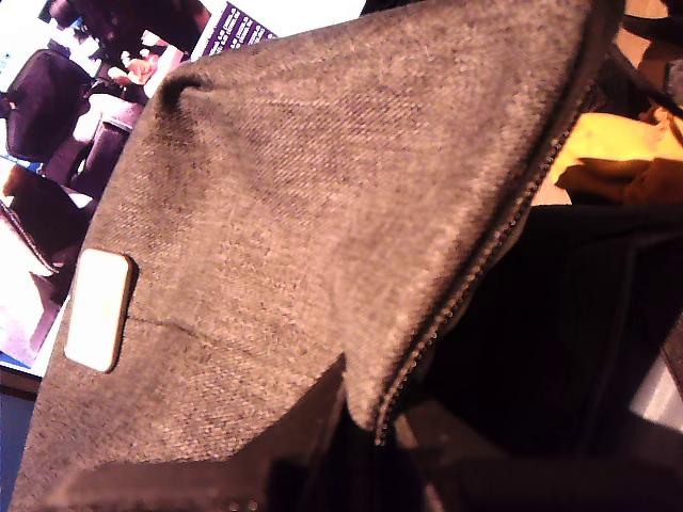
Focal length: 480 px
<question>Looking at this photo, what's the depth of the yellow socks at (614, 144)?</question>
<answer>318 mm, roughly.</answer>
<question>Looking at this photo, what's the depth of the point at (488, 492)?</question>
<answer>53 mm, roughly.</answer>
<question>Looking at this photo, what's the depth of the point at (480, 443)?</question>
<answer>84 mm, roughly.</answer>
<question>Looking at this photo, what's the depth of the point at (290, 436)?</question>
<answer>87 mm, roughly.</answer>
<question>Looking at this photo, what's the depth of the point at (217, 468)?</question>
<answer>57 mm, roughly.</answer>
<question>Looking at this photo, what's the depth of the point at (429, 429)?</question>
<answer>89 mm, roughly.</answer>
